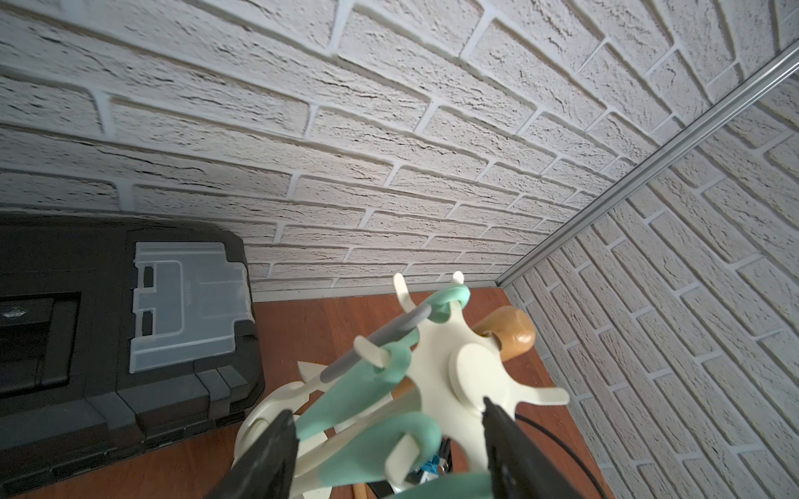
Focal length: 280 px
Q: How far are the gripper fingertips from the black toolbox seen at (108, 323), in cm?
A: approximately 29.6 centimeters
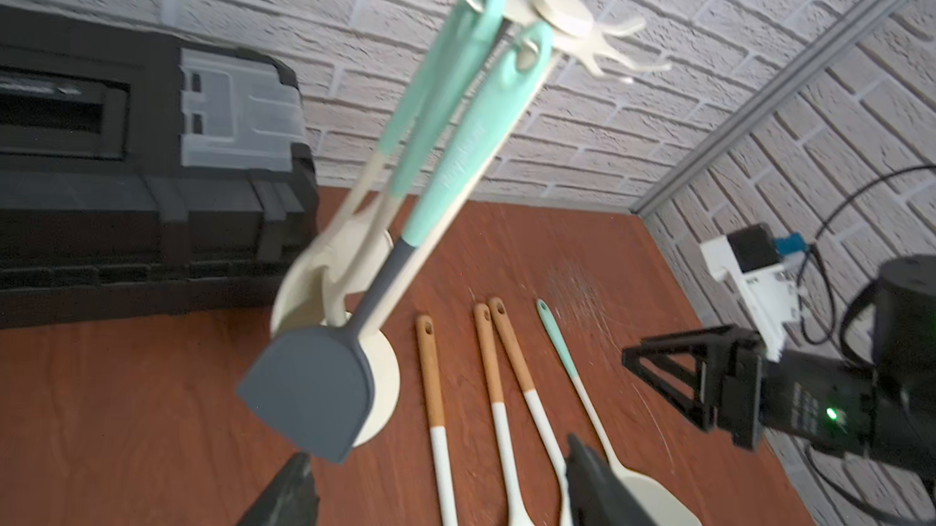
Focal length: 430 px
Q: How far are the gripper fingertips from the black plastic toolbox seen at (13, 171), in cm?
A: approximately 33.5 centimeters
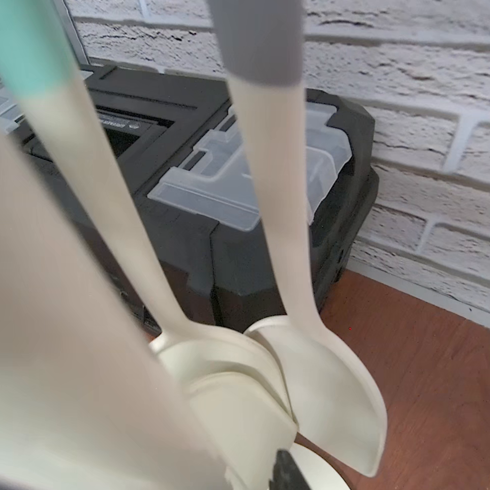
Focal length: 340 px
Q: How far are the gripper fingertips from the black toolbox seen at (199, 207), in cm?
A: approximately 14.6 centimeters
